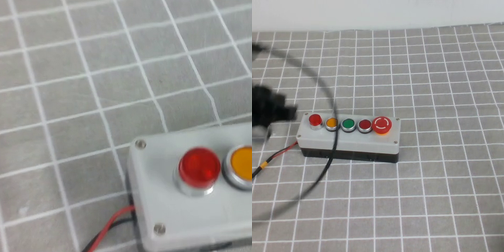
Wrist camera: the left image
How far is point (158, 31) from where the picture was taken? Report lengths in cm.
40.8 cm
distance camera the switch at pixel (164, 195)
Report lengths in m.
0.258 m
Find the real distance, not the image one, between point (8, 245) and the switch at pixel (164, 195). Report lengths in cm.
12.4 cm
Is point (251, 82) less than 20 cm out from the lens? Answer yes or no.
No
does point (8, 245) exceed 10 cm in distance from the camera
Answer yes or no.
Yes
